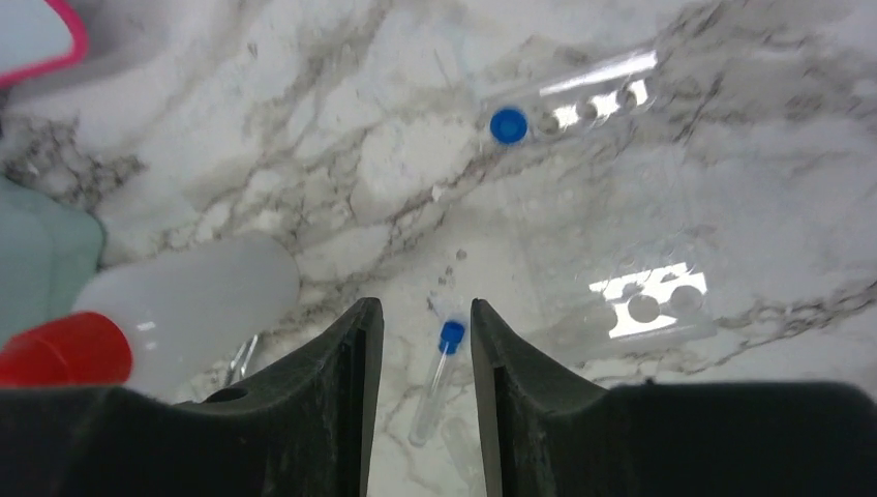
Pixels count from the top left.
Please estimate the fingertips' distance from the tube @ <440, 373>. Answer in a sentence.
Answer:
Measured at the fingertips, my distance to the tube @ <440, 373> is 13.3 cm.
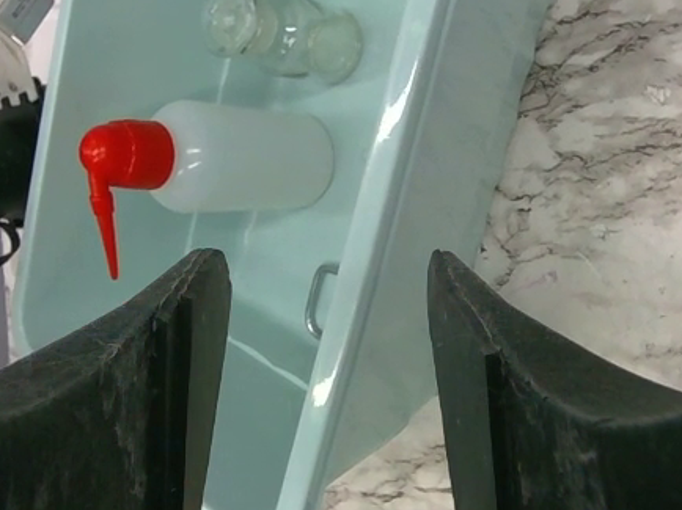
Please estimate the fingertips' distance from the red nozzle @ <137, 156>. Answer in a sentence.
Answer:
Measured at the fingertips, my distance to the red nozzle @ <137, 156> is 19.3 cm.
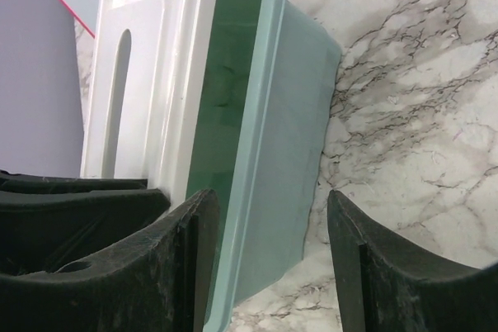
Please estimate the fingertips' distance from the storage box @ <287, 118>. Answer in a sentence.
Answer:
Measured at the fingertips, my distance to the storage box @ <287, 118> is 15.3 cm.
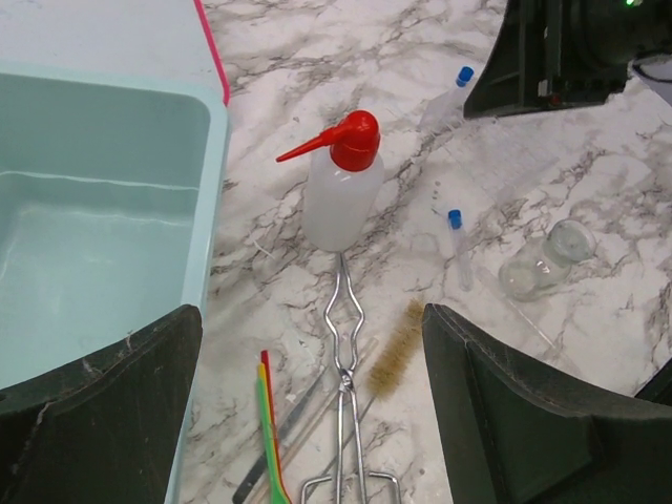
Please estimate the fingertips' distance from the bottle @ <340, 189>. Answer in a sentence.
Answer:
Measured at the fingertips, my distance to the bottle @ <340, 189> is 20.6 cm.
